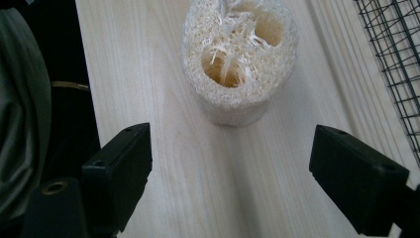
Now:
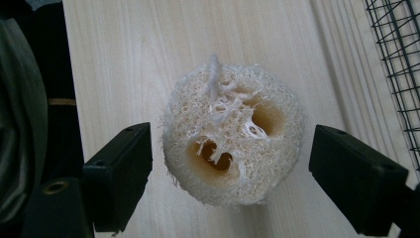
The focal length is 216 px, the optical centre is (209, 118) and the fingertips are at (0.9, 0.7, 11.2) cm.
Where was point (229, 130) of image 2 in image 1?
[237, 40]
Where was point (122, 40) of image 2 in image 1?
[129, 9]
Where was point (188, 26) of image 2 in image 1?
out of view
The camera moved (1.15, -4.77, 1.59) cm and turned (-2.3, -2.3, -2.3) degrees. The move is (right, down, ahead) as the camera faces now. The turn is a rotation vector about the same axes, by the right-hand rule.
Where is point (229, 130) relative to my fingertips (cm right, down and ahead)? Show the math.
Same point in image 1: (237, 40)
Lens distortion: small
Corrected for the turn = (237, 40) rotated by (2.3, 2.3, 2.3) degrees = (250, 31)
Shift in y = 31 − 130 = -99 px
Pixels from centre = 31 − 118 = -87 px
Depth = (focal length × move down − pixels from centre × move ahead) / shift = (216 × (-4.77) − (-87) × 1.59) / (-99) = (-1030.32 − (-138.33)) / (-99) = -891.99 / (-99) = 9.0 cm
Right of the camera = (x − centre x) × depth / focal length = (229 − 209) × 9.0 / 216 = 0.8 cm
Down from the camera = (y − centre y) × depth / focal length = (130 − 118) × 9.0 / 216 = 0.5 cm
From the fingertips = (right, down, depth) − fingertips = (0.8, 0.5, 9.0) − (0.9, 0.7, 11.2) = (-0.1, -0.2, -2.2) cm
Between the fingers? yes
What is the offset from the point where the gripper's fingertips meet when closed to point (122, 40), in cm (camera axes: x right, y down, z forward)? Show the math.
Same point in image 1: (129, 9)
Lens distortion: small
Corrected for the turn = (129, 9) rotated by (2.3, 2.3, 2.3) degrees = (142, -4)
Shift in y = -4 − 40 = -44 px
Pixels from centre = -4 − 118 = -122 px
Depth = (focal length × move down − pixels from centre × move ahead) / shift = (216 × (-4.77) − (-122) × 1.59) / (-44) = (-1030.32 − (-193.98)) / (-44) = -836.34 / (-44) = 19.0 cm
Right of the camera = (x − centre x) × depth / focal length = (122 − 209) × 19.0 / 216 = -7.7 cm
Down from the camera = (y − centre y) × depth / focal length = (40 − 118) × 19.0 / 216 = -6.9 cm
From the fingertips = (right, down, depth) − fingertips = (-7.7, -6.9, 19.0) − (0.9, 0.7, 11.2) = (-8.6, -7.6, 7.8) cm
Between the fingers? no
